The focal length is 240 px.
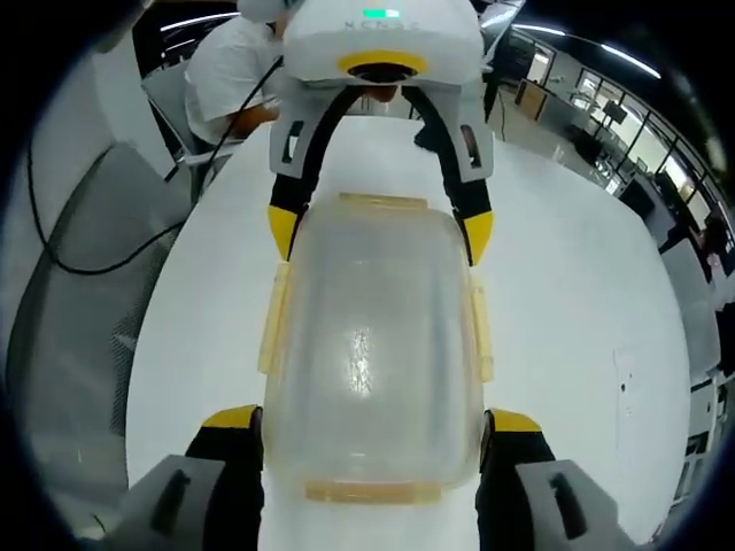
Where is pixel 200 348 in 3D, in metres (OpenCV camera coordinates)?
(-0.154, 0.051, 0.179)

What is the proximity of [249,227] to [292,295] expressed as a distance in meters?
0.17

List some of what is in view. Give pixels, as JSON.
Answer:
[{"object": "person", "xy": [236, 69]}]

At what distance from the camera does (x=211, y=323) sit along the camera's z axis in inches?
7.50

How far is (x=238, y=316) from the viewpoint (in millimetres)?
196

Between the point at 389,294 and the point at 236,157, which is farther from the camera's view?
the point at 236,157

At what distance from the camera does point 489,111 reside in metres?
0.52

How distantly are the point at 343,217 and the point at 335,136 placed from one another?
0.30 m

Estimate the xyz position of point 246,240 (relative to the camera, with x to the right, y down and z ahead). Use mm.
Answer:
(-133, -56, 234)

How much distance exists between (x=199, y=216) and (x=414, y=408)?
329mm

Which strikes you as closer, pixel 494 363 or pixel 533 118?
pixel 494 363

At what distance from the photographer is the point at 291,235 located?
0.16 meters

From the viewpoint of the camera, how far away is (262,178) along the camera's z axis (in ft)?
0.93

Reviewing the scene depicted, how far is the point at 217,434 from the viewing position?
2.66 inches

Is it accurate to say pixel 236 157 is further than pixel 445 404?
Yes

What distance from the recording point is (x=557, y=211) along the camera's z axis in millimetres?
294

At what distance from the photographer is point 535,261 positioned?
0.788 feet

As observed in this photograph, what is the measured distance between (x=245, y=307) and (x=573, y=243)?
17.13 inches
